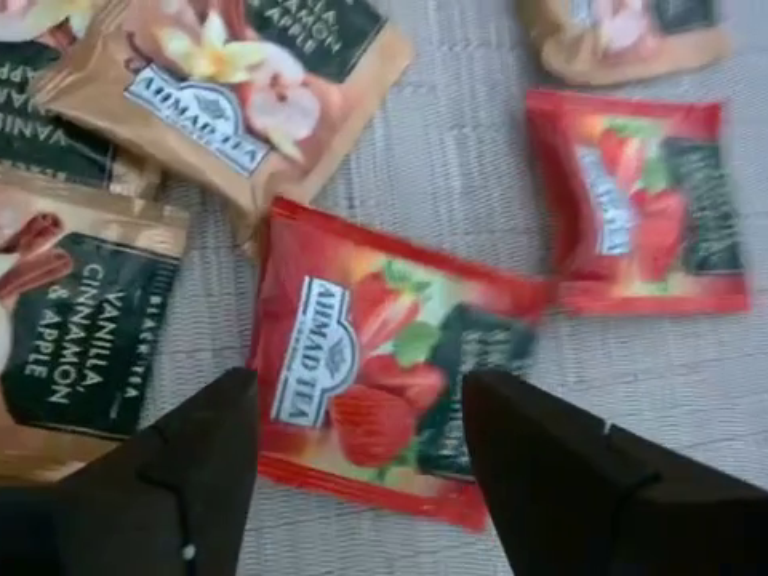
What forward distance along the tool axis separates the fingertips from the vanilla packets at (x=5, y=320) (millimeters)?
6 millimeters
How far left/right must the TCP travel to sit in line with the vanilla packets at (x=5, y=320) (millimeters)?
left: 77 millimeters
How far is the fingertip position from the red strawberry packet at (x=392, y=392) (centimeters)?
2.0 centimeters
